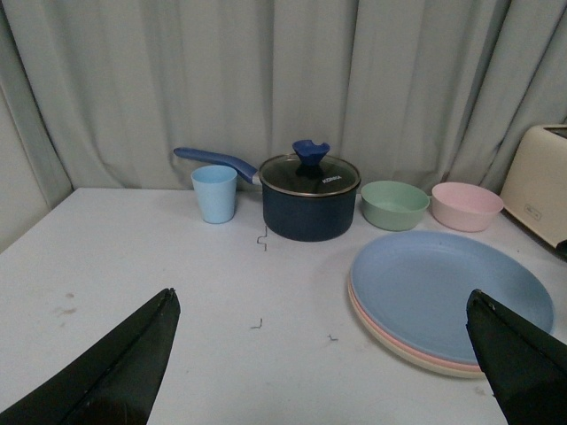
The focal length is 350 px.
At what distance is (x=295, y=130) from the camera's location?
629 mm

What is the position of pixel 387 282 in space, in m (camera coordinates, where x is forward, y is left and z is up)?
(0.478, -0.141, -0.088)

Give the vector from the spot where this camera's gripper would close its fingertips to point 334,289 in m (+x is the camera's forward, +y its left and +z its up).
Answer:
(0.376, -0.060, -0.075)

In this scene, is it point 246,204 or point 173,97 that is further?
point 246,204

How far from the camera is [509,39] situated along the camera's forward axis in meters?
0.543

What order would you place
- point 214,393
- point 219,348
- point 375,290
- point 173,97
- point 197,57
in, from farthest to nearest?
point 173,97, point 197,57, point 375,290, point 219,348, point 214,393

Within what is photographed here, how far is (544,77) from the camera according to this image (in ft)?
1.875

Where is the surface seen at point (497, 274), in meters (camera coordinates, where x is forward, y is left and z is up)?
(0.473, -0.289, -0.077)

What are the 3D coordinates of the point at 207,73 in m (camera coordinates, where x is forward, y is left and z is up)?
(0.571, 0.122, 0.234)

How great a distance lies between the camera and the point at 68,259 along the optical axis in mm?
530

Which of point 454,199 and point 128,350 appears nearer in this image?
point 128,350

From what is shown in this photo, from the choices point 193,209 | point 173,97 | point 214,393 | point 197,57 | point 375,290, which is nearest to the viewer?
point 214,393

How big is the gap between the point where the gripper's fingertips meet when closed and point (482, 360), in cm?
4.8

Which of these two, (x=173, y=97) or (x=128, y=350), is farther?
(x=173, y=97)

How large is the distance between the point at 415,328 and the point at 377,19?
1.431ft

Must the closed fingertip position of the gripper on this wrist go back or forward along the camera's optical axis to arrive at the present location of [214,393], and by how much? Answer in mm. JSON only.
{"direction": "forward", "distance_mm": 245}

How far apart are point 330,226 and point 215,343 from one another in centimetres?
26.1

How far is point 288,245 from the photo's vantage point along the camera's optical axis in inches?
22.30

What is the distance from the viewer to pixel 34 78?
57.3 cm

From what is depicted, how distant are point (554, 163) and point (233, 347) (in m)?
0.562

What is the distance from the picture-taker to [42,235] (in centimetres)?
58.0

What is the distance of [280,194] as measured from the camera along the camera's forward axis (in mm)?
540

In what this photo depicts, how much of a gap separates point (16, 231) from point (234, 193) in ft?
1.187

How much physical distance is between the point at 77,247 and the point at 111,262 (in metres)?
0.078

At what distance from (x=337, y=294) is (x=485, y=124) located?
42.0 cm

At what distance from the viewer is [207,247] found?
0.558 meters

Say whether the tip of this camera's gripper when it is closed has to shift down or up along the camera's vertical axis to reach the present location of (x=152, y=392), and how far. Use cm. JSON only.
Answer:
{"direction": "down", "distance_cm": 2.2}
